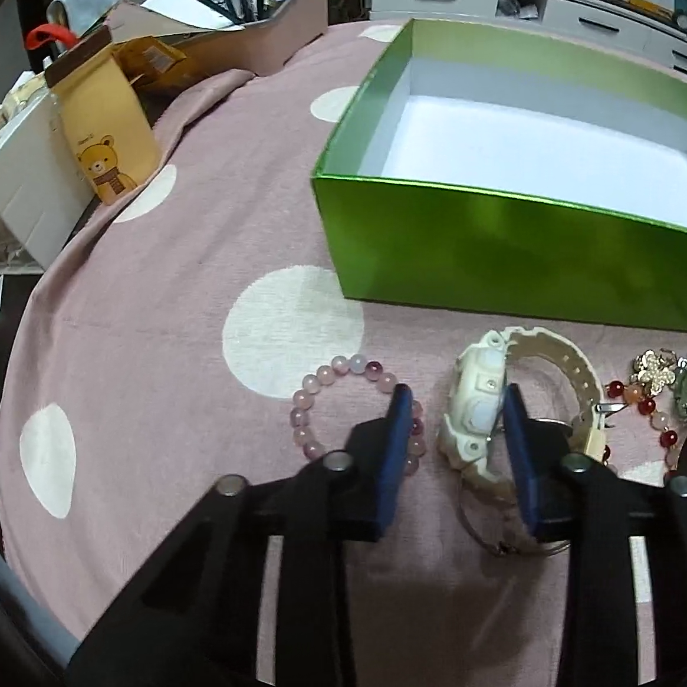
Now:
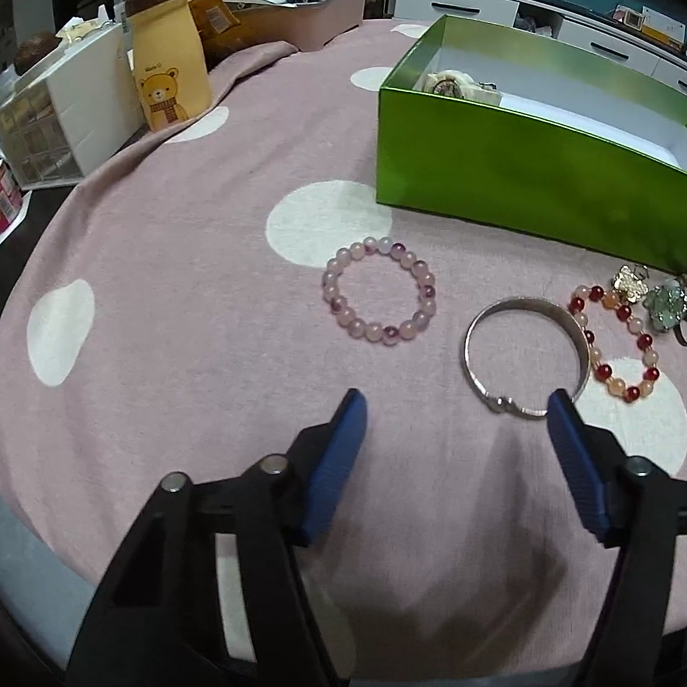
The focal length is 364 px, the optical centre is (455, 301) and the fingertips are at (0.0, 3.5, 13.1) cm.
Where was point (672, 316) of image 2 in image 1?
out of view
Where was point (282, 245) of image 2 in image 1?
[242, 369]
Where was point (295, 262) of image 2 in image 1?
[259, 392]
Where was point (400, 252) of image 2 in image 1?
[377, 373]
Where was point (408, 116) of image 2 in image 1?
[356, 206]
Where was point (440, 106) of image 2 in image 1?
[394, 192]
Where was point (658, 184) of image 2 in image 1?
out of view
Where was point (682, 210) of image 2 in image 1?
out of view
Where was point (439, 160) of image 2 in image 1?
[410, 255]
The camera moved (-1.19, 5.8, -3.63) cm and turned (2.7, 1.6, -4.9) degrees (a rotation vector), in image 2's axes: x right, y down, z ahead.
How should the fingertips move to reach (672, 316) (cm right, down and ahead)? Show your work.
Same point in image 1: out of view, so can't triangulate
Depth ~ 18.0 cm
Right of the camera ~ 12.3 cm
Down from the camera ~ 0.9 cm
Offset = (right, down, depth) - fingertips = (12.3, 0.9, 18.0) - (0.0, 3.5, 13.1) = (12.3, -2.6, 4.9) cm
If I closed now, would that point be between the fingertips? no
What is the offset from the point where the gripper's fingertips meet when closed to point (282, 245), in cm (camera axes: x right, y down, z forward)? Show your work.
Same point in image 1: (242, 369)
Lens distortion: too large to triangulate
Depth ~ 17.4 cm
Right of the camera ~ -9.1 cm
Down from the camera ~ -2.9 cm
Offset = (right, down, depth) - fingertips = (-9.1, -2.9, 17.4) - (0.0, 3.5, 13.1) = (-9.1, -6.4, 4.3) cm
If I closed now, would that point be between the fingertips? no
